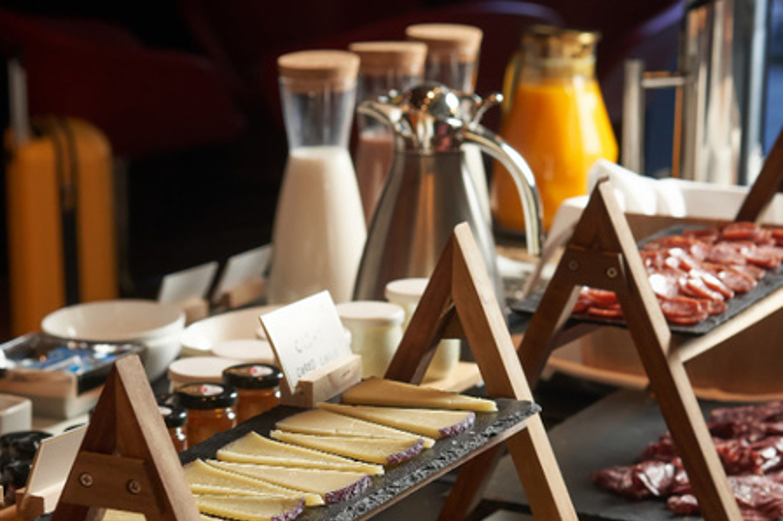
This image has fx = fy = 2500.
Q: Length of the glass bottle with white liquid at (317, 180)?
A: 0.25 m.
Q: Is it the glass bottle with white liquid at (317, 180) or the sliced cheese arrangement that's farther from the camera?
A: The glass bottle with white liquid.
